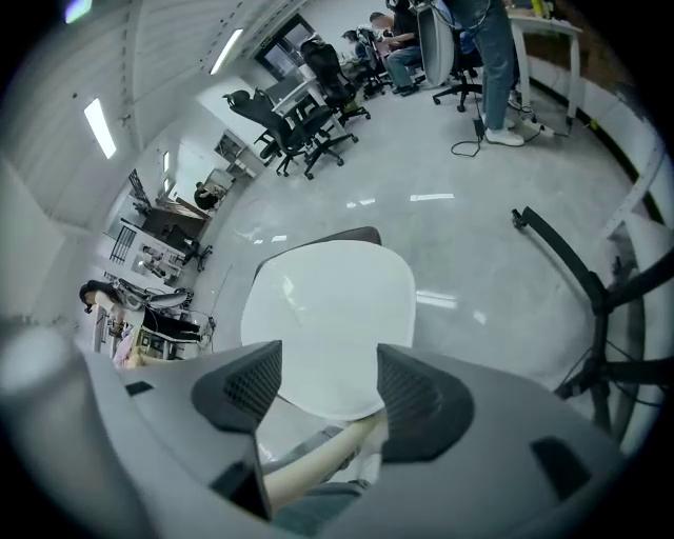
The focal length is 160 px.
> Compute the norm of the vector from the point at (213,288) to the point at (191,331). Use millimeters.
I'd say 701 millimeters.
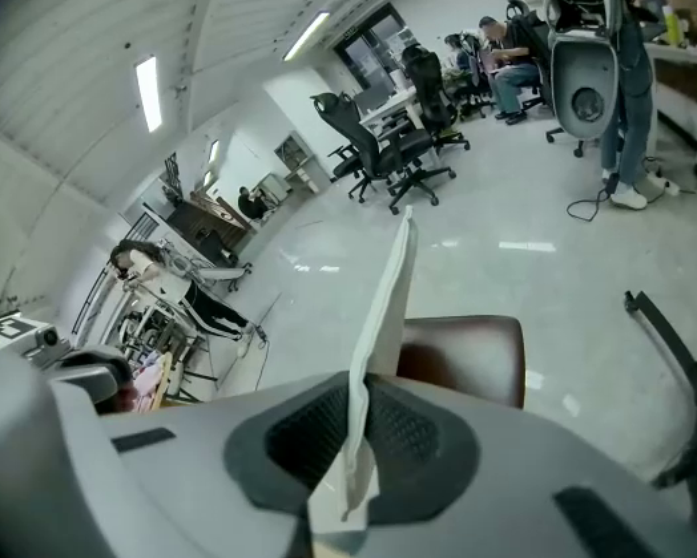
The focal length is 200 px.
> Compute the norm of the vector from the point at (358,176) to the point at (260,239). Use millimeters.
I'd say 2567 millimeters.
